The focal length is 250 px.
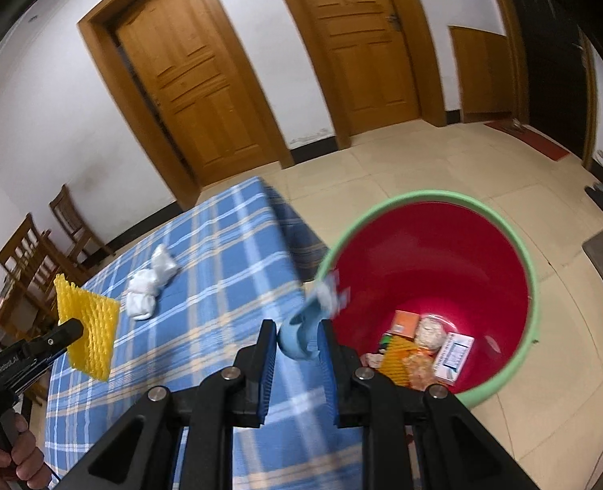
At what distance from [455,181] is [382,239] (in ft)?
3.73

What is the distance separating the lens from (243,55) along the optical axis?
1206 millimetres

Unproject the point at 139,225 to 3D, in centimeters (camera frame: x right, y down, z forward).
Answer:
(-148.7, -20.6, 190.7)

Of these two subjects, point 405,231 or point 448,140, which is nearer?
point 405,231

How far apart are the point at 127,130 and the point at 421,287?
79.23 inches

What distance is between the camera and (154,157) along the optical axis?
1.55m

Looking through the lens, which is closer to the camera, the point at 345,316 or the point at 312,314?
the point at 312,314

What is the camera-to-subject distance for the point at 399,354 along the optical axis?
13.02 inches

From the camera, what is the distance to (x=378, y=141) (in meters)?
1.69

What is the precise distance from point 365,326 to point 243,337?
0.841 feet

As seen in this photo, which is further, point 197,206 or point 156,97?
point 156,97

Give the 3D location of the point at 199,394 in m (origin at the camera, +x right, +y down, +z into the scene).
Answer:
(-0.032, 0.046, 0.061)

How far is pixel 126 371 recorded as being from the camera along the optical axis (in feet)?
0.69

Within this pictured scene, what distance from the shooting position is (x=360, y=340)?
384 mm

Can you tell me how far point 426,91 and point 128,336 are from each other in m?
2.30

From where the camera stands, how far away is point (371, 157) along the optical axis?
1529 mm

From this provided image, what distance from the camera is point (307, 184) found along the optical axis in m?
1.52
